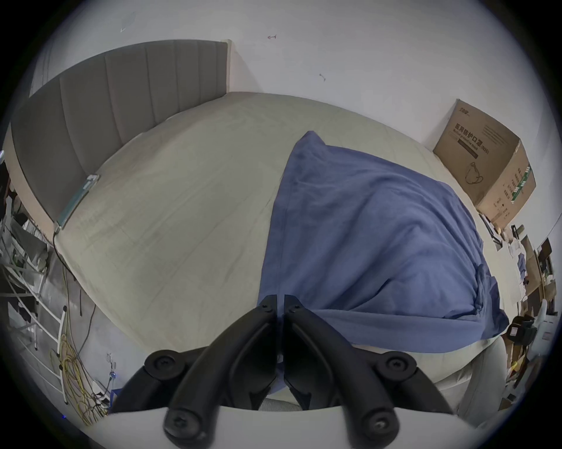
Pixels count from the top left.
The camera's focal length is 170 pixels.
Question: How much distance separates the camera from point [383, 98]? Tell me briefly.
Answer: The range from the camera to point [383, 98] is 68.8 cm.

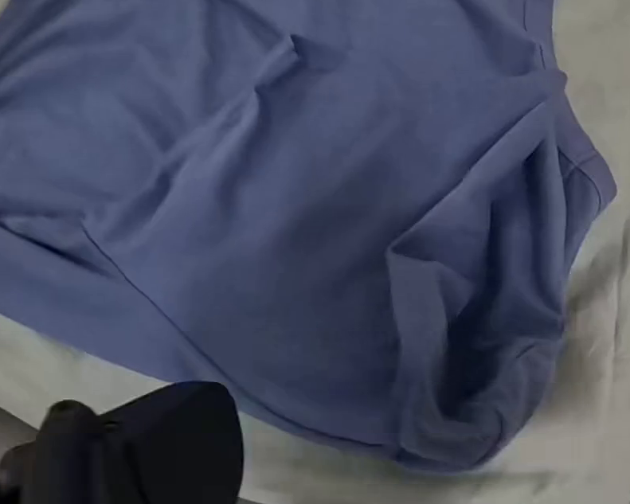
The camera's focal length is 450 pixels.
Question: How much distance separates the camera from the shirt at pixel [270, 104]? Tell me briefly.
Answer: The range from the camera to the shirt at pixel [270, 104] is 24.0 cm.

